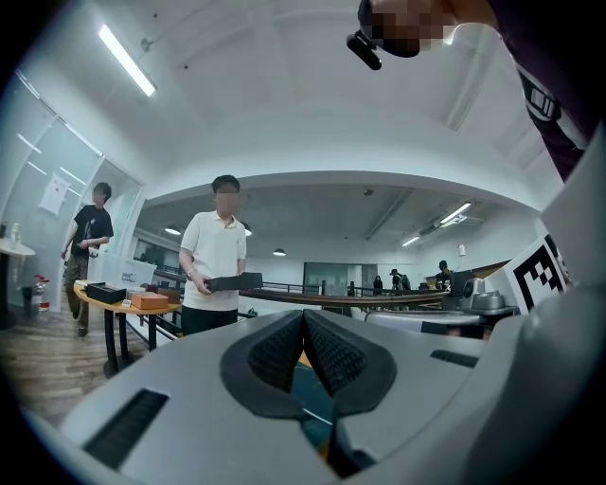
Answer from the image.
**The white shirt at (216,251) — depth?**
Roughly 0.875 m.

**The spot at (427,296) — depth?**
Roughly 0.958 m.

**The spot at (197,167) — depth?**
Roughly 1.890 m.

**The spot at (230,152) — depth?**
Roughly 1.836 m.

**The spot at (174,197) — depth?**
Roughly 1.968 m.

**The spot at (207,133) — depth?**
Roughly 2.218 m.

